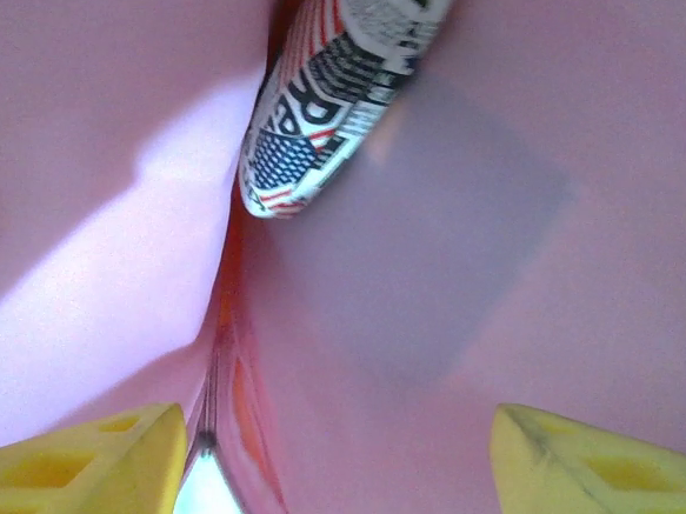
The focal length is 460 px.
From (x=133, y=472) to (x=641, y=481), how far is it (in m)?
0.078

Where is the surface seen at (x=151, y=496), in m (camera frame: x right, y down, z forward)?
(-0.033, 0.041, 0.078)

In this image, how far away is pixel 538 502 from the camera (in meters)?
0.074

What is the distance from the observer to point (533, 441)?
0.251 feet

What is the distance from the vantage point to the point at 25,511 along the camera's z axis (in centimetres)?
5.8

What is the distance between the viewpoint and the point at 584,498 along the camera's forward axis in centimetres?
6.1

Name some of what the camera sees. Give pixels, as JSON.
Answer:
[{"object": "striped pencil case", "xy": [337, 86]}]

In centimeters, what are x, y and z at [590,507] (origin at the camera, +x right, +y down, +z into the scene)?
(3.2, 3.3, 6.0)

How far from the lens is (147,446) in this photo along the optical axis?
0.076 m

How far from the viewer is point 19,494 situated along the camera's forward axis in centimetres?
5.9

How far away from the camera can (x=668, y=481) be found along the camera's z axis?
0.216ft

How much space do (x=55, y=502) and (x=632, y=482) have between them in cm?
8.2

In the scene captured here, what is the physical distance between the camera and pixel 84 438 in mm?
74
